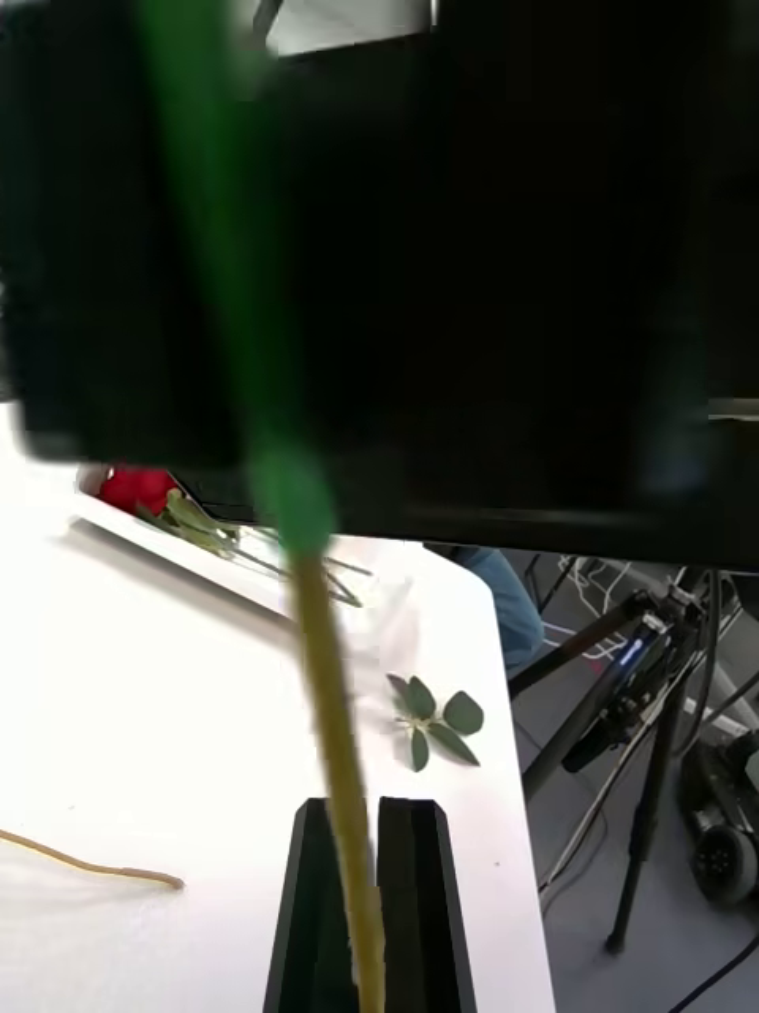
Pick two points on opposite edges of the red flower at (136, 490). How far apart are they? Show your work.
Physical span ≈ 6.8 cm
Edge pixels: (101, 486), (167, 494)
Apparent span = √((167 − 101)² + (494 − 486)²) = 66 px
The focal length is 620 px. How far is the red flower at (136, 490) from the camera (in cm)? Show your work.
Distance = focal length × physical span / apparent span = 620 × 6.8 / 66 = 63.9 cm
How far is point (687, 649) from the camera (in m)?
1.081
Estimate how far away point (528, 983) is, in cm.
41.1
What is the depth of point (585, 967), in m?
1.395
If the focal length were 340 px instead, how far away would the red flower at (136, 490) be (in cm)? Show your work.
Distance = focal length × physical span / apparent span = 340 × 6.8 / 66 = 35.0 cm
